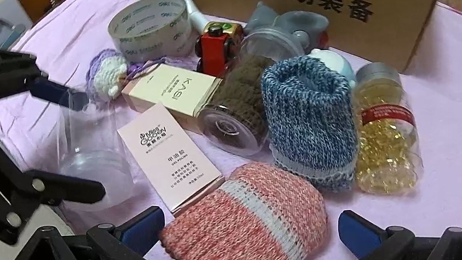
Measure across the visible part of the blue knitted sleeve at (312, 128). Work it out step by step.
Physical size ~ 7.9 cm
Opposite edges: (301, 55), (321, 188)
Size in the image = sqrt((321 - 301)**2 + (188 - 55)**2) = 134 px
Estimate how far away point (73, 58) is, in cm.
27.9
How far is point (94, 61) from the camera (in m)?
0.21
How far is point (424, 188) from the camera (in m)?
0.17
